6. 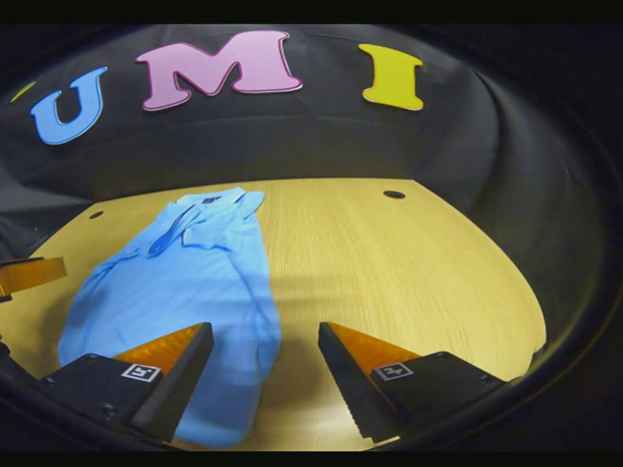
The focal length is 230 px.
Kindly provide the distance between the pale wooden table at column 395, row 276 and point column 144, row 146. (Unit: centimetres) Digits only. 66.8
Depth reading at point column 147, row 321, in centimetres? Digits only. 19.7
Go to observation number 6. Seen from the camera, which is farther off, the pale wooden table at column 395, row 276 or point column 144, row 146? point column 144, row 146
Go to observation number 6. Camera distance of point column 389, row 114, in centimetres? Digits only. 50.1
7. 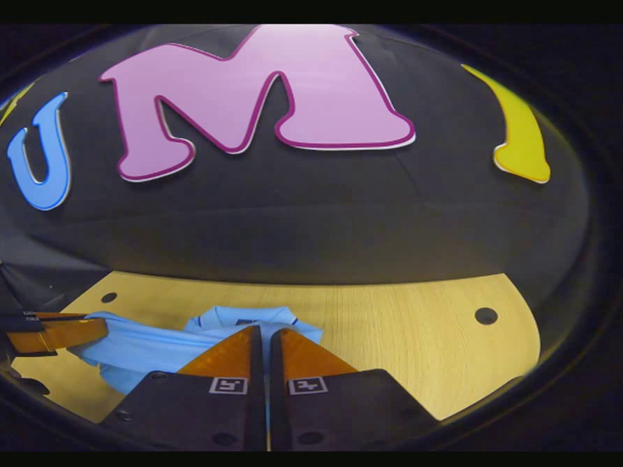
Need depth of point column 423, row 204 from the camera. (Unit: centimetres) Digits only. 28.3
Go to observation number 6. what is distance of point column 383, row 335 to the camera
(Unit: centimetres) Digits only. 21.1
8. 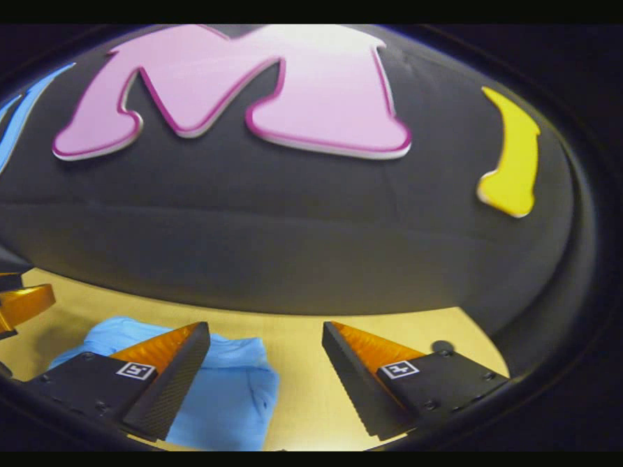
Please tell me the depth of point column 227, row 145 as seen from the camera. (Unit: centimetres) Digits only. 17.3
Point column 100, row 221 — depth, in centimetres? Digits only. 19.0
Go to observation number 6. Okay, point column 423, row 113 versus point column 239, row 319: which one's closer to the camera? point column 239, row 319
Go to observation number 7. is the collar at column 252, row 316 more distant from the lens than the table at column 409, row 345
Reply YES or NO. YES
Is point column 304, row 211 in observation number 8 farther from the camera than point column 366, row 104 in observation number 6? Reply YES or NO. NO
